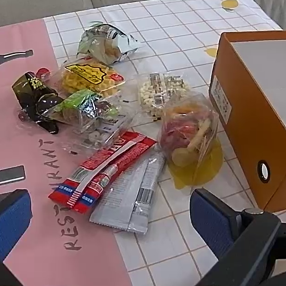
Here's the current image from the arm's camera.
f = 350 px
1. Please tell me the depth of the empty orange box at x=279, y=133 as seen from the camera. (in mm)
Estimated at 324mm.
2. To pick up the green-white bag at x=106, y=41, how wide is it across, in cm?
It measures about 8.3cm.
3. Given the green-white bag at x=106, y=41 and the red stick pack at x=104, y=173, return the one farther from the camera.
The green-white bag is further away.
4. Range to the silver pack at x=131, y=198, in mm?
Estimated at 386mm.
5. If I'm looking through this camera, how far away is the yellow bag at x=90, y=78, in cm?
It's 50.4cm away.
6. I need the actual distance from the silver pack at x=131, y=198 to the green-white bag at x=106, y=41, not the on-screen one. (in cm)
25.8cm or so.
